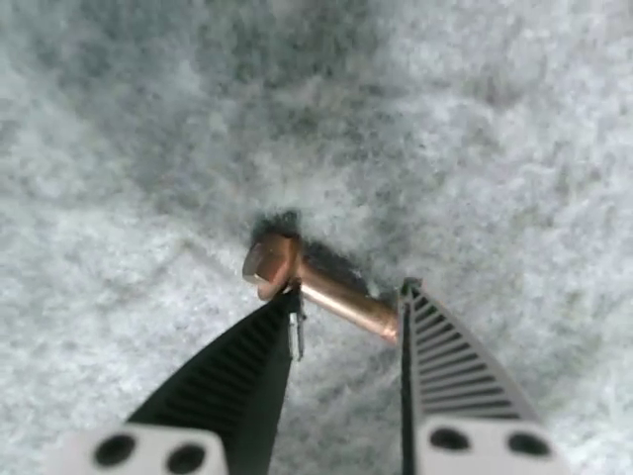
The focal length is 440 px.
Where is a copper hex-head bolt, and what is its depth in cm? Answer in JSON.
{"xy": [275, 264], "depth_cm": 12.3}
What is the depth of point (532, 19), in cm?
11.7
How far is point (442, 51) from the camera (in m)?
0.12
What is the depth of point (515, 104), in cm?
12.4
